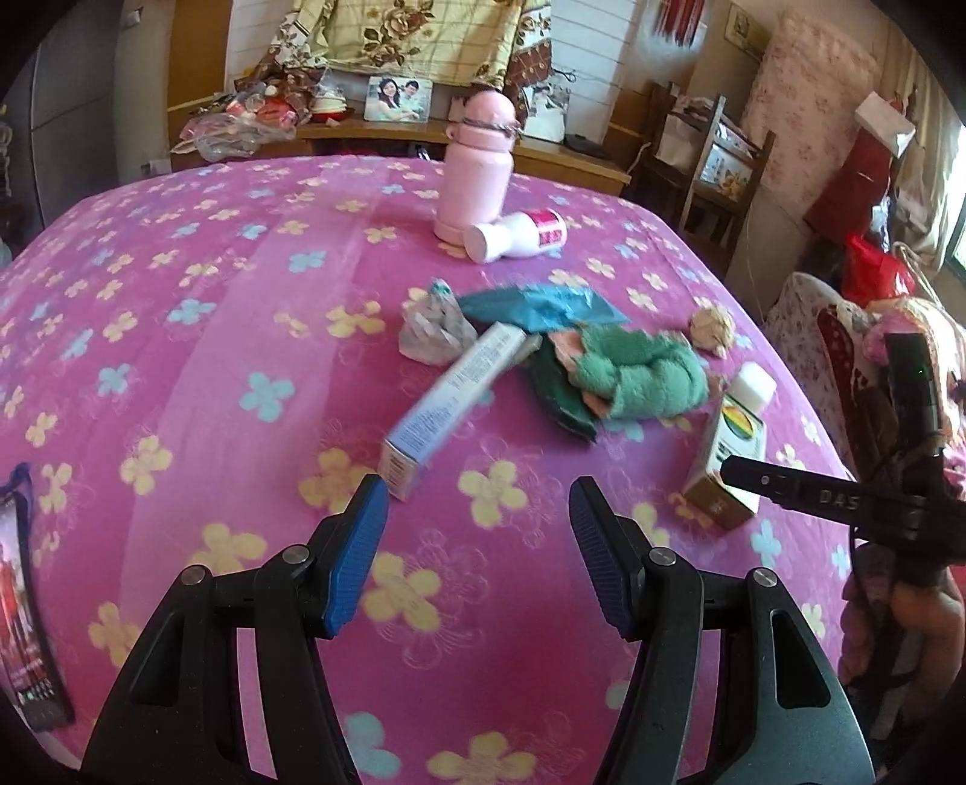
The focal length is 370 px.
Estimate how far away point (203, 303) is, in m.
0.248
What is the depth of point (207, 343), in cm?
22.1
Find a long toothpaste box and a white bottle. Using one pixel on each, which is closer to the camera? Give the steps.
Long toothpaste box: at (434, 418), depth ≈ 16.4 cm
White bottle: at (528, 232), depth ≈ 34.7 cm
Comparison: 16.4 < 34.7
Answer: long toothpaste box
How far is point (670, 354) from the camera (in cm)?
23.5
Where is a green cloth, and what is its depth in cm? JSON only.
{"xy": [649, 377], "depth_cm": 22.6}
